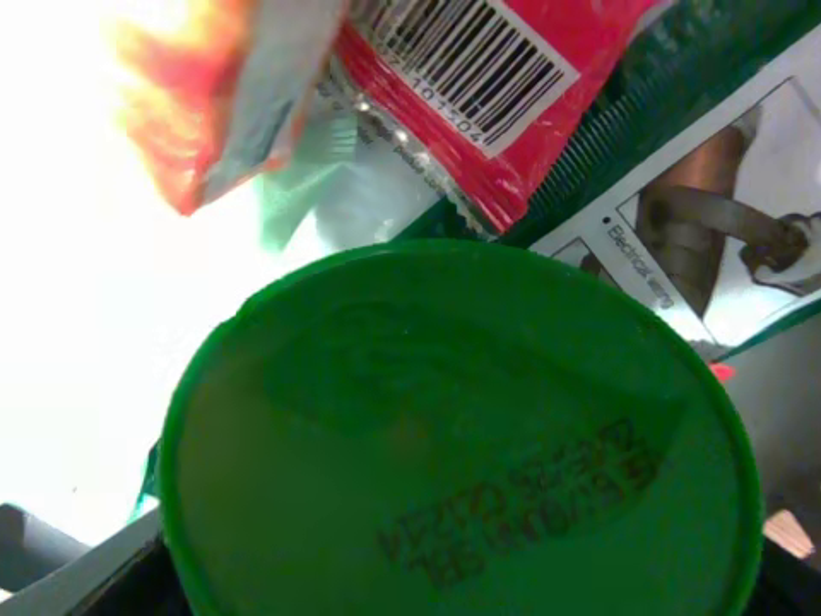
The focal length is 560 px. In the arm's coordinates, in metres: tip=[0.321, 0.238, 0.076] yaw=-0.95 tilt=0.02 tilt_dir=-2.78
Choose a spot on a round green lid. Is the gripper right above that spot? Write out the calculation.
Round green lid: pixel (462, 447)
Spot straight below the gripper: (427, 416)
Gap right in the picture ≈ 0.005 m
Gap up in the picture ≈ 0.029 m, ignoring height (the point only appears below the landing spot because of the viewpoint)
Picture right, in the arm's axes = (cos(yaw), sin(yaw)) = (cos(-0.95), sin(-0.95)) = (0.582, -0.813)
Picture up, in the arm's axes = (-sin(yaw), cos(yaw)) = (0.813, 0.582)
Move = gap right * picture right + gap up * picture up = 0.005 * (0.582, -0.813) + 0.029 * (0.813, 0.582) = (0.026, 0.013) m
New position = tip + move = (0.321, 0.238) + (0.026, 0.013) = (0.347, 0.251) m
Length of the move = sqrt(0.026^2 + 0.013^2) = 0.029 m
Lined up (within 0.02 m)? 0.029 >= 0.02, so no
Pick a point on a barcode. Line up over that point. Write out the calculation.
Barcode: pixel (469, 62)
Spot straight below the gripper: (427, 416)
Gap right in the picture ≈ 0.006 m
Gap up in the picture ≈ 0.068 m
Picture right, in the arm's axes = (cos(yaw), sin(yaw)) = (cos(-0.95), sin(-0.95)) = (0.582, -0.813)
Picture up, in the arm's axes = (-sin(yaw), cos(yaw)) = (0.813, 0.582)
Move = gap right * picture right + gap up * picture up = 0.006 * (0.582, -0.813) + 0.068 * (0.813, 0.582) = (0.059, 0.035) m
New position = tip + move = (0.321, 0.238) + (0.059, 0.035) = (0.380, 0.273) m
Length of the move = sqrt(0.059^2 + 0.035^2) = 0.069 m
Lined up to begin with (within 0.02 m)? 0.069 >= 0.02, so no
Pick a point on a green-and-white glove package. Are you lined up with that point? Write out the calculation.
Green-and-white glove package: pixel (770, 189)
Spot straight below the gripper: (427, 416)
Gap right in the picture ≈ 0.069 m
Gap up in the picture ≈ 0.044 m
Picture right, in the arm's axes = (cos(yaw), sin(yaw)) = (cos(-0.95), sin(-0.95)) = (0.582, -0.813)
Picture up, in the arm's axes = (-sin(yaw), cos(yaw)) = (0.813, 0.582)
Move = gap right * picture right + gap up * picture up = 0.069 * (0.582, -0.813) + 0.044 * (0.813, 0.582) = (0.076, -0.030) m
New position = tip + move = (0.321, 0.238) + (0.076, -0.030) = (0.397, 0.208) m
Length of the move = sqrt(0.076^2 + (-0.030)^2) = 0.082 m
Lined up (within 0.02 m)? 0.082 >= 0.02, so no
